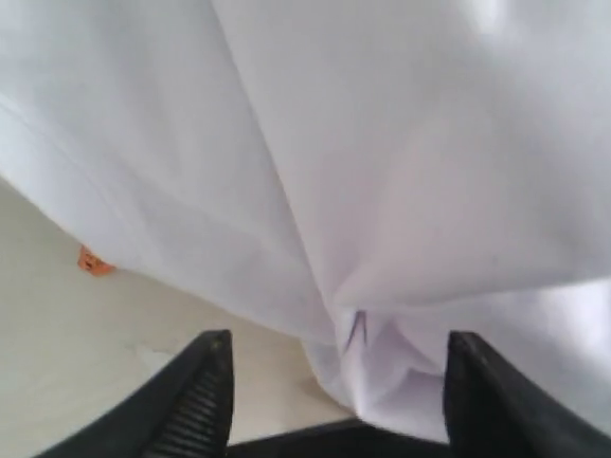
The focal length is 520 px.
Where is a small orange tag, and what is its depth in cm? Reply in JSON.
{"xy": [94, 262], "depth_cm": 24.6}
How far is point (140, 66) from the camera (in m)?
0.20
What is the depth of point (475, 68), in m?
0.19
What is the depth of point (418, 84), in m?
0.19
